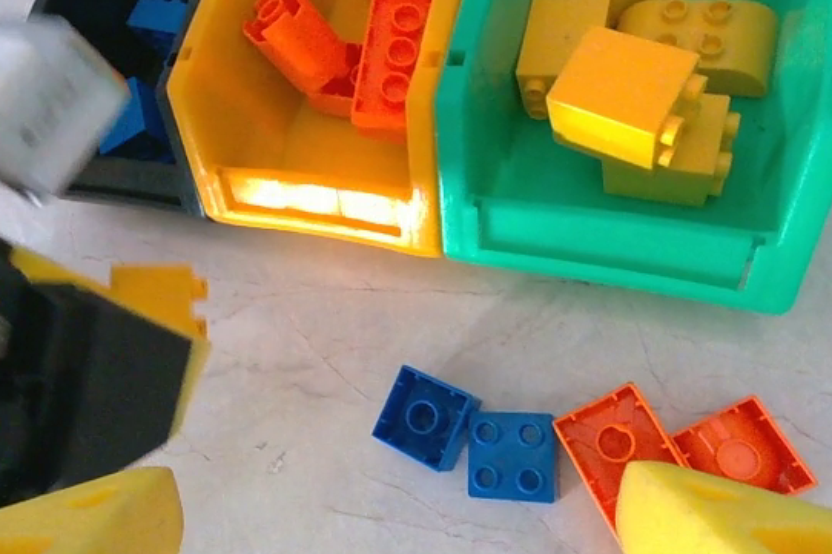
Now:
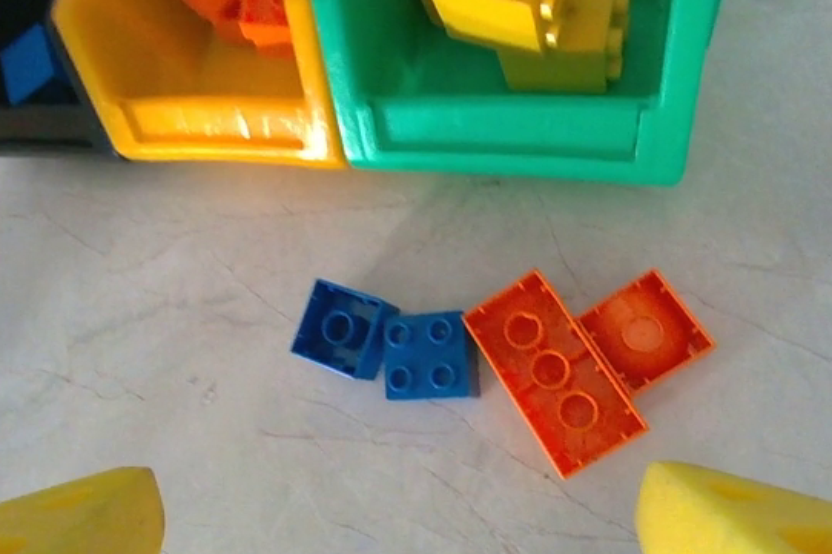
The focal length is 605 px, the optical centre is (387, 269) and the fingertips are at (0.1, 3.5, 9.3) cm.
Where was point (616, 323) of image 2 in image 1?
[710, 445]
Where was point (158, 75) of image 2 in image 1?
[252, 143]
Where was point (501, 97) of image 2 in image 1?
[607, 210]
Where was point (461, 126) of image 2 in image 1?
[566, 235]
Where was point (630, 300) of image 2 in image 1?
[726, 423]
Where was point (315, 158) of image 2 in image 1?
[411, 246]
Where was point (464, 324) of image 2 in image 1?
[553, 429]
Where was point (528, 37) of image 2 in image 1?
[642, 157]
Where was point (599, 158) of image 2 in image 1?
[704, 282]
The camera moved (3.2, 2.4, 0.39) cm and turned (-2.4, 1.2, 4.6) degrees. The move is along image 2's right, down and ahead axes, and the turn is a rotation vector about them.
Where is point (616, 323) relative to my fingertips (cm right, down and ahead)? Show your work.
Same point in image 1: (710, 445)
Lens distortion: small
Corrected for the turn = (710, 445) rotated by (2.4, -1.2, -4.6) degrees = (702, 391)
Disparity in x = 702 − 616 = 86 px
Pixels from centre = 702 − 387 = 315 px
Depth = (focal length × move right − pixels from centre × move ahead) ÷ disparity = (605 × 3.2 − 315 × 0.39) ÷ 86 = (1936 − 122.85) ÷ 86 = 1813.15 ÷ 86 = 21.1 cm
Right of the camera = (x − centre x) × depth ÷ focal length = (616 − 387) × 21.1 ÷ 605 = 8.0 cm
Down from the camera = (y − centre y) × depth ÷ focal length = (323 − 269) × 21.1 ÷ 605 = 1.9 cm
From the fingertips = (right, down, depth) − fingertips = (8.0, 1.9, 21.1) − (0.1, 3.5, 9.3) = (7.9, -1.6, 11.8) cm
Is that point where the fingertips would close? no
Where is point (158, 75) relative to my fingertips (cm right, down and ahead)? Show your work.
Same point in image 1: (252, 143)
Lens distortion: small
Corrected for the turn = (252, 143) rotated by (2.4, -1.2, -4.6) degrees = (226, 128)
Disparity in x = 226 − 158 = 68 px
Pixels from centre = 226 − 387 = -161 px
Depth = (focal length × move right − pixels from centre × move ahead) ÷ disparity = (605 × 3.2 − (-161) × 0.39) ÷ 68 = (1936 − (-62.79)) ÷ 68 = 1998.79 ÷ 68 = 29.4 cm
Right of the camera = (x − centre x) × depth ÷ focal length = (158 − 387) × 29.4 ÷ 605 = -11.1 cm
Down from the camera = (y − centre y) × depth ÷ focal length = (75 − 269) × 29.4 ÷ 605 = -9.4 cm
From the fingertips = (right, down, depth) − fingertips = (-11.1, -9.4, 29.4) − (0.1, 3.5, 9.3) = (-11.2, -12.9, 20.1) cm
Is that point where the fingertips would close? no
